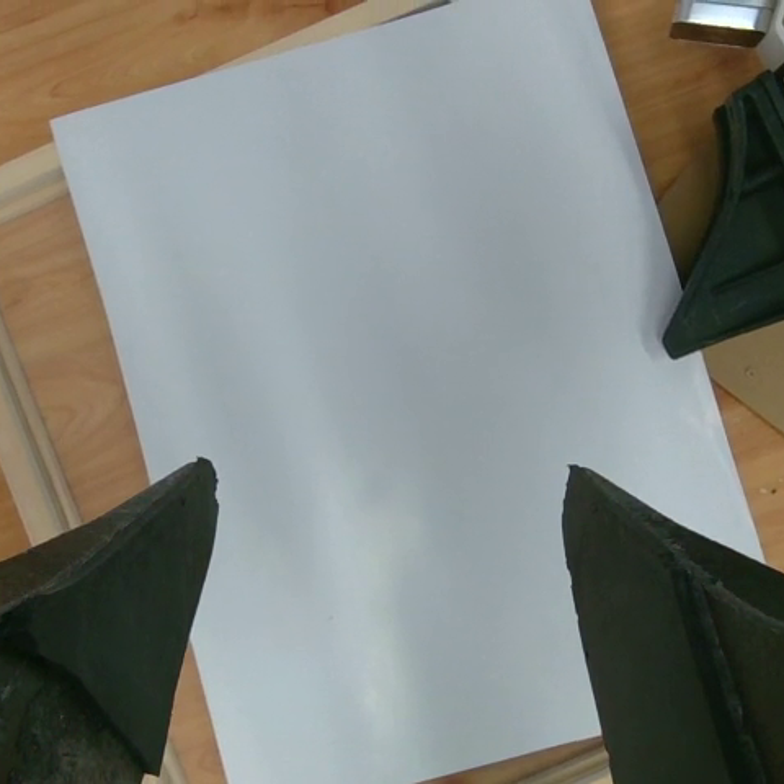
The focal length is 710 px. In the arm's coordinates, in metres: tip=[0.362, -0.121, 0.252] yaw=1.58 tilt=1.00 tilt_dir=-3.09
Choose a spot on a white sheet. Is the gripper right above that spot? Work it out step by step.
White sheet: pixel (368, 219)
Spot straight below the gripper: (413, 479)
Offset right in the image ≈ -0.027 m
Offset up in the image ≈ 0.144 m
Image right, in the arm's axes = (cos(yaw), sin(yaw)) = (cos(1.58), sin(1.58)) = (-0.009, 1.000)
Image up, in the arm's axes = (-sin(yaw), cos(yaw)) = (-1.000, -0.009)
Move = offset right · image right + offset up · image up = -0.027 · (-0.009, 1.000) + 0.144 · (-1.000, -0.009) = (-0.144, -0.028) m
Target = tip + move = (0.362, -0.121) + (-0.144, -0.028) = (0.218, -0.149) m
Length of the move = √((-0.144)² + (-0.028)²) = 0.147 m
Lined up (within 0.02 m)? 0.147 ≥ 0.02, so no
